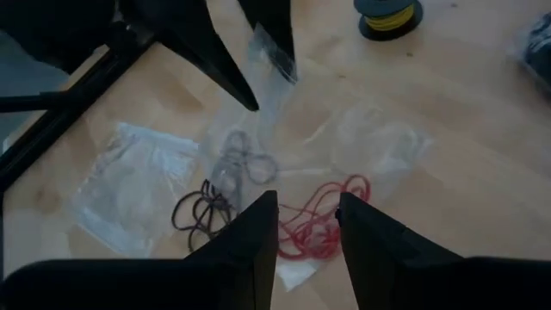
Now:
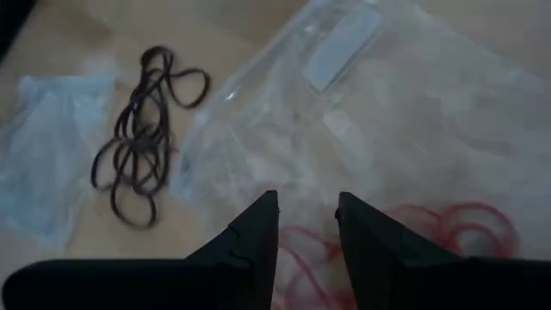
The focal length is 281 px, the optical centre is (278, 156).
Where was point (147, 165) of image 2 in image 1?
[222, 222]
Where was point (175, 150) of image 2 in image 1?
hidden
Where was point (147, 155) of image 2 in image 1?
[222, 212]
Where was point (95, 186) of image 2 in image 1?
[174, 224]
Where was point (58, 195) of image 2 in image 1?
[141, 224]
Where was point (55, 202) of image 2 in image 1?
[138, 229]
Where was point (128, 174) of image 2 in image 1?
[205, 224]
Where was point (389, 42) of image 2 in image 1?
[405, 180]
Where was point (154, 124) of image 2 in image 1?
[230, 190]
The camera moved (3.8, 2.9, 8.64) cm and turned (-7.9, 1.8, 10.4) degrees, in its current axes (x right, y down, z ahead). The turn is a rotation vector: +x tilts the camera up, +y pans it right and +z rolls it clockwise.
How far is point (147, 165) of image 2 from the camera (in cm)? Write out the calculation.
Match in image 1: (222, 222)
Lens distortion: small
Without the rotation = (222, 222) rotated by (7.9, -1.8, -10.4) degrees = (223, 192)
Disparity in x = 223 - 147 = 76 px
Pixels from centre = 223 - 278 = -55 px
Depth = (focal length * move right - pixels from centre * move ahead) / disparity = (281 * 3.8 - (-55) * 8.64) / 76 = (1067.8 - (-475.2)) / 76 = 1543 / 76 = 20.3 cm
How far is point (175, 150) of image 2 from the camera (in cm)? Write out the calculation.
Match in image 1: hidden, so can't triangulate
Depth: about 19.6 cm
